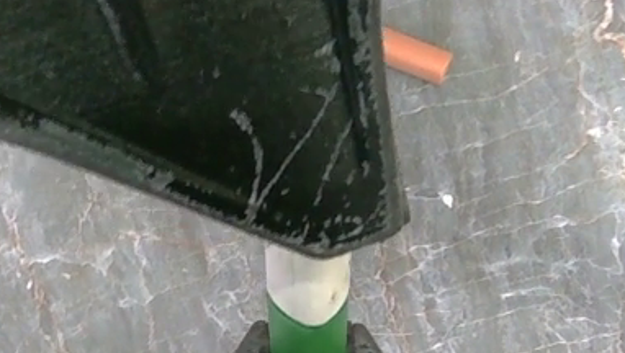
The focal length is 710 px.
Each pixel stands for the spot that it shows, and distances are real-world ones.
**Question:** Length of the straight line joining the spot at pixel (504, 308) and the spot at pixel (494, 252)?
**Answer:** Approx. 24 millimeters.

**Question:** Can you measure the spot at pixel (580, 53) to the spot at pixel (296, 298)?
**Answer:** Approx. 188 millimeters.

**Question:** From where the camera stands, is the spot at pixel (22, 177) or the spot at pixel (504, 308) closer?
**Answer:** The spot at pixel (504, 308).

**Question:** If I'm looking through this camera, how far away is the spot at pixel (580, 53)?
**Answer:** Approx. 252 millimeters.

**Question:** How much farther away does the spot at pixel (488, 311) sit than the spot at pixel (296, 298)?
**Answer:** Approx. 178 millimeters.

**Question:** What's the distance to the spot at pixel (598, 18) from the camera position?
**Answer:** Approx. 249 millimeters.

